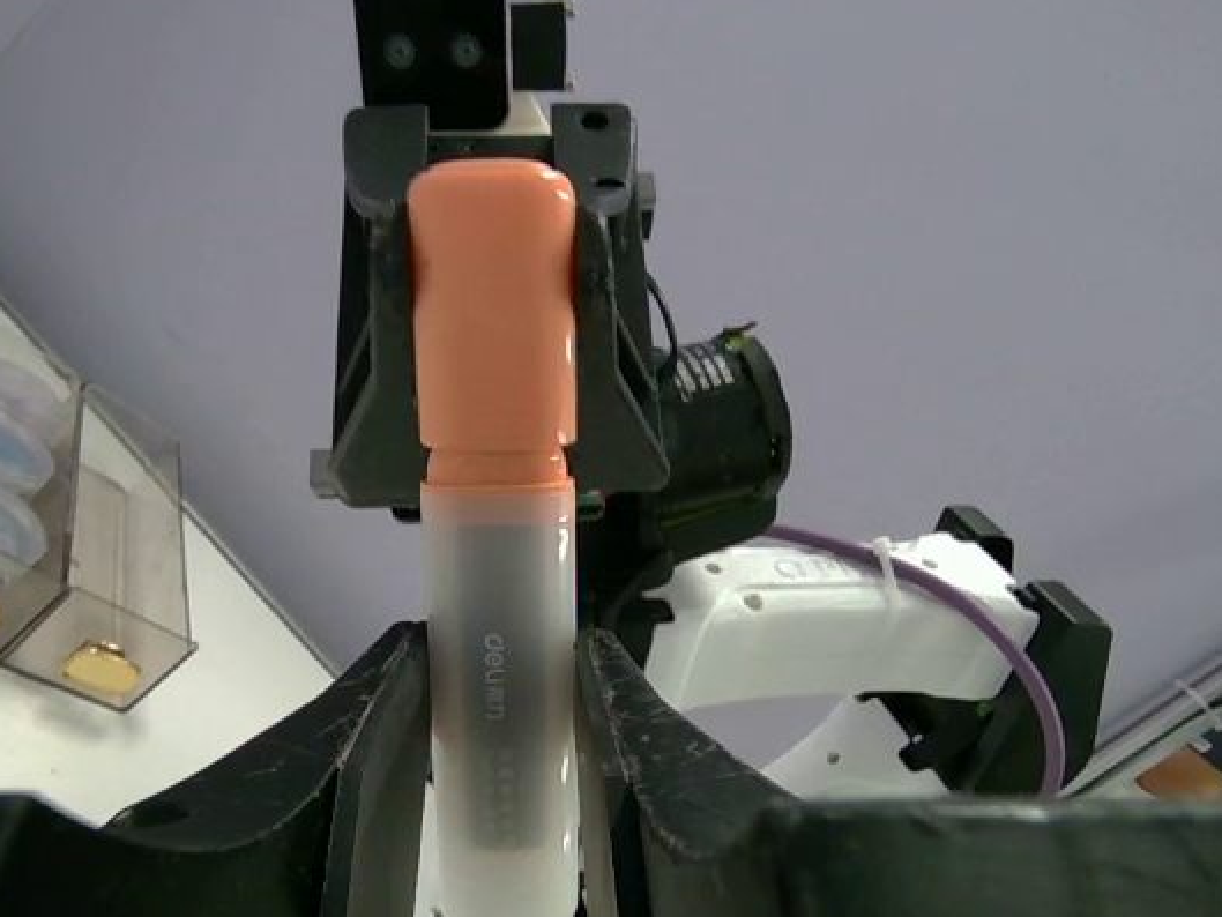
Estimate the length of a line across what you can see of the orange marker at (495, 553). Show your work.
Actual size ~ 2.3 cm
Opposite edges: (427, 554), (572, 553)
Size in pixels = sqrt((572 - 427)**2 + (554 - 553)**2) = 145 px
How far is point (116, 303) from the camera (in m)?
0.765
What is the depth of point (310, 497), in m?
0.774
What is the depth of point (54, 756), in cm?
46.5
